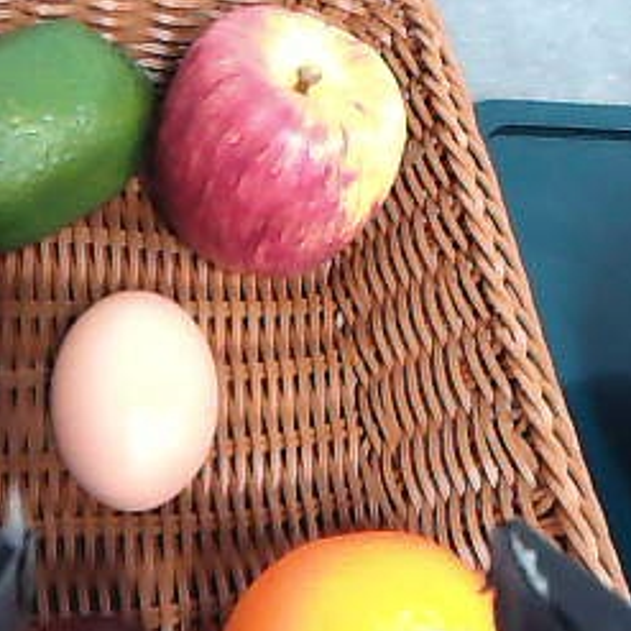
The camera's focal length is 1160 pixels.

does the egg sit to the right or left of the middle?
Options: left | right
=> left
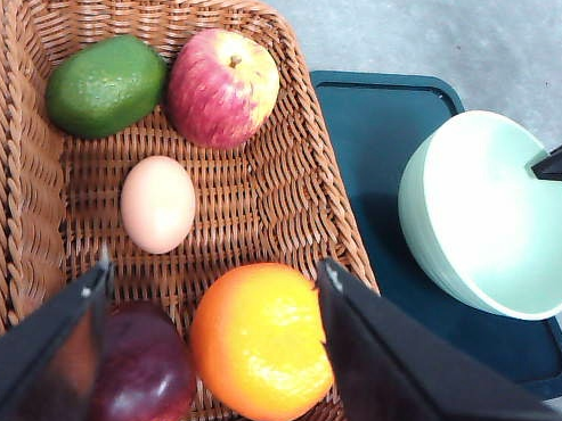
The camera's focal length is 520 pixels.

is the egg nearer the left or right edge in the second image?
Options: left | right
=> left
